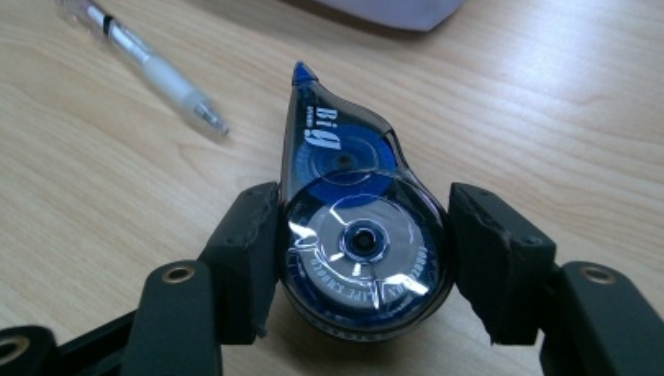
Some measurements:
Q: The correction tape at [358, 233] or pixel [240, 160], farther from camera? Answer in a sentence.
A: Pixel [240, 160] sits farther back.
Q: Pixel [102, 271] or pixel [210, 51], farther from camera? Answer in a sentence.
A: Pixel [210, 51] sits farther back.
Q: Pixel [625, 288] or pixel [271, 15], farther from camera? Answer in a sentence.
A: Pixel [271, 15] sits farther back.
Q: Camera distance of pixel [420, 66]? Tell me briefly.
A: Approximately 18 cm.
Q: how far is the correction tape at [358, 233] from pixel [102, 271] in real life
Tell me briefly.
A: Approximately 9 cm.
